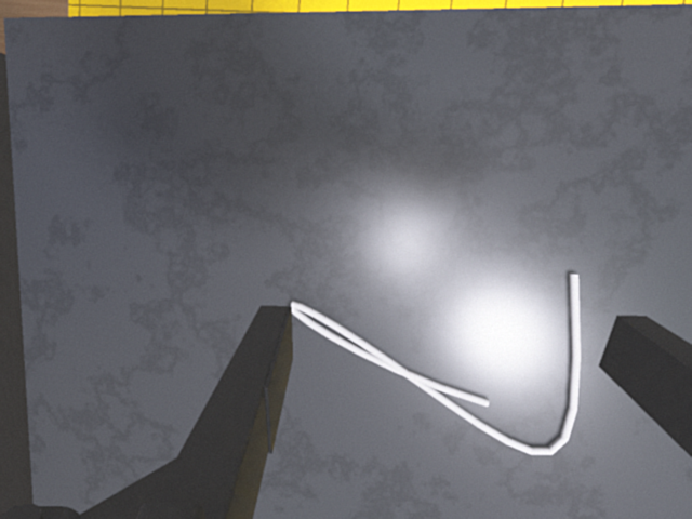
Question: Are you pointing at the spot at (x=361, y=117) closely enough that the miss is under 3 cm? Answer yes or no.
Answer: No

Question: From the wrist camera, does the spot at (x=53, y=198) show up left or right of the gripper? Reply in plain English.
Answer: Left, judging by the image.

Question: Say whether the arm needs to shift left or right to align with the spot at (x=95, y=338). Reply in plain English.
Answer: Confirmed: left.

Question: Distance the end effector must still advance to draw even with the spot at (x=95, y=338)? Reply in plain English.
Answer: The spot at (x=95, y=338) is 12.7 cm ahead.

Question: From the end effector's own viewpoint, up or down to point at the spot at (x=95, y=338)? Reply in plain English.
Answer: It's down.

Question: What's the approach distance from the fingertips to the spot at (x=53, y=198)? Reply in plain English.
Answer: 15.5 cm ahead.

Question: From the gripper's perspective, how far above or below its aim is the spot at (x=53, y=198)? Reply in plain English.
Answer: Move 0.2 cm up.

Question: What is the depth gap between the gripper fingertips and the spot at (x=361, y=117), along the approach direction only? Reply in plain English.
Answer: 13.8 cm more.

